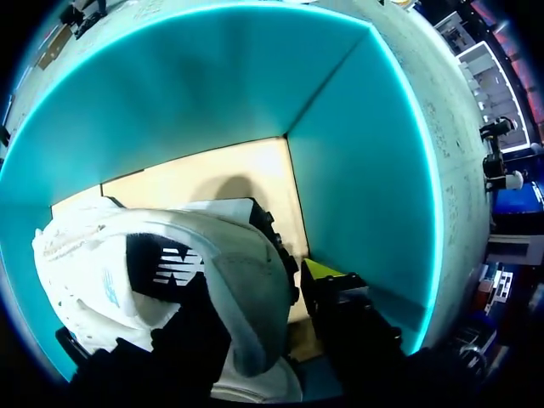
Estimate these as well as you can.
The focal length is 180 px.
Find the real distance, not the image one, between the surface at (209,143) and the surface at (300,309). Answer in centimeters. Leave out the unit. 19.7
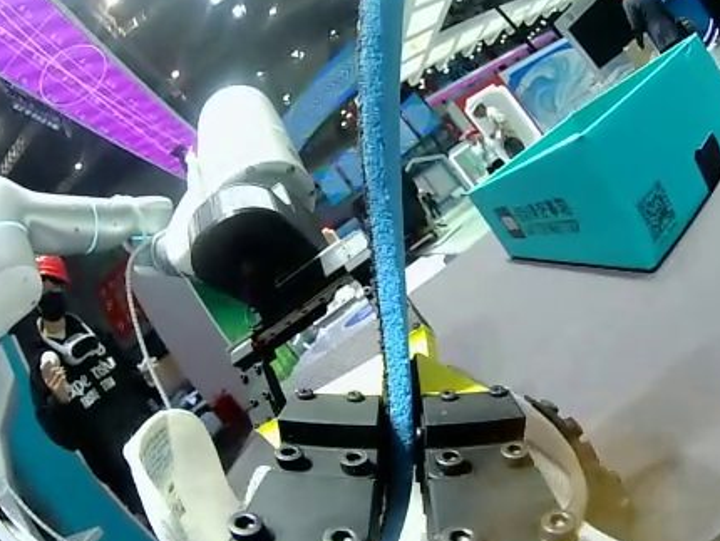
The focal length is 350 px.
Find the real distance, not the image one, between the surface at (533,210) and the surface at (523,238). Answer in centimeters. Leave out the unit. 9.5
